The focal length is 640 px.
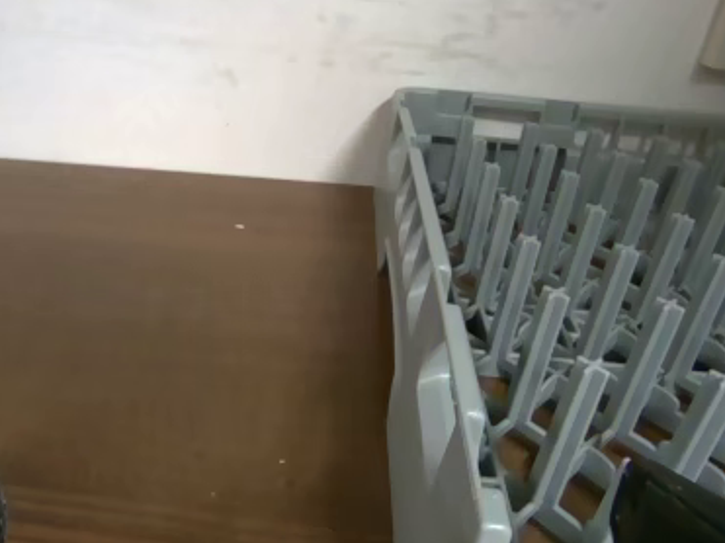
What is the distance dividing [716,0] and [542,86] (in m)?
0.148

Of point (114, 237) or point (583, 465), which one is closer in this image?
point (583, 465)

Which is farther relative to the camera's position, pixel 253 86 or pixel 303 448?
pixel 253 86

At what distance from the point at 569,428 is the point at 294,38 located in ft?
1.329

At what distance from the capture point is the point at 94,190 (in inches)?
21.37

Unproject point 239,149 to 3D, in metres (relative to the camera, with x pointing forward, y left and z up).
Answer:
(0.590, 0.117, 0.116)

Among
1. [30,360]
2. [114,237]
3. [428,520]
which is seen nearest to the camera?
[428,520]

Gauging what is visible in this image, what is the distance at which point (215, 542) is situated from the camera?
272 millimetres

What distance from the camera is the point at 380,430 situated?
34.3 cm

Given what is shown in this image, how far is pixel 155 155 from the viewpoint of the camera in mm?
587

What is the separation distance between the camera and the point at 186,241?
48.9cm

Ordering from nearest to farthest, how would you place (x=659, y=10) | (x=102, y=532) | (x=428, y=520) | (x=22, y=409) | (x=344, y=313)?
1. (x=428, y=520)
2. (x=102, y=532)
3. (x=22, y=409)
4. (x=344, y=313)
5. (x=659, y=10)

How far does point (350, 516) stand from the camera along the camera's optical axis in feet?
0.963

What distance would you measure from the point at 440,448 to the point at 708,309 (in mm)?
228

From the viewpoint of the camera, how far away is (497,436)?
1.120ft

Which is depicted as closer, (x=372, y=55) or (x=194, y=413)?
(x=194, y=413)

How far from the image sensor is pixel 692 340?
40.1 centimetres

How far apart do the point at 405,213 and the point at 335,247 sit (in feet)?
0.439

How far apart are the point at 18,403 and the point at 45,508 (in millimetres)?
75

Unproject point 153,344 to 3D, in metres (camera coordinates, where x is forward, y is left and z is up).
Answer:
(0.378, 0.128, -0.045)

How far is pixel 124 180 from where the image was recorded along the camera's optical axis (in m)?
0.565

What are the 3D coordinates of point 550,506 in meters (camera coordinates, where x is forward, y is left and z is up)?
(0.289, -0.081, -0.103)

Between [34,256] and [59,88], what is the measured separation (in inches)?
7.52
